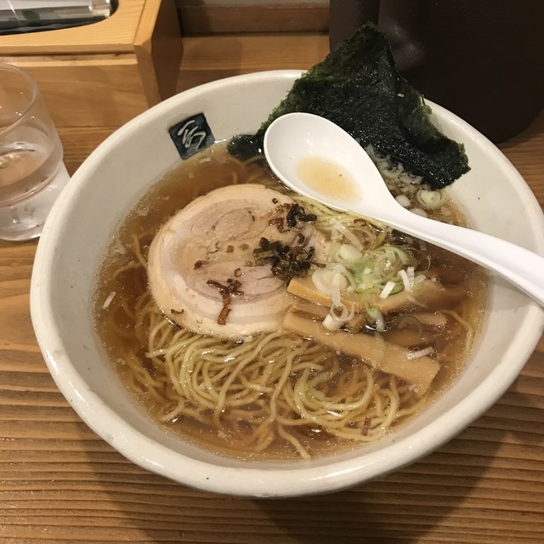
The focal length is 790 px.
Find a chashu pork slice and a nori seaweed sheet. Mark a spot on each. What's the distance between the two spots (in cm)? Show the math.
Chashu pork slice: pixel (223, 262), depth ≈ 35.4 cm
Nori seaweed sheet: pixel (370, 110), depth ≈ 37.0 cm
Difference across the image ≈ 9.8 cm
Depth difference = 37.0 - 35.4 = 1.6 cm
Total distance = √(difference across the image² + depth difference²) = √(9.8² + 1.6²) = 9.9 cm
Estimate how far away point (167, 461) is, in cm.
26.6
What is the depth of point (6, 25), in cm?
40.3
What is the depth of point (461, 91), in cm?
36.6
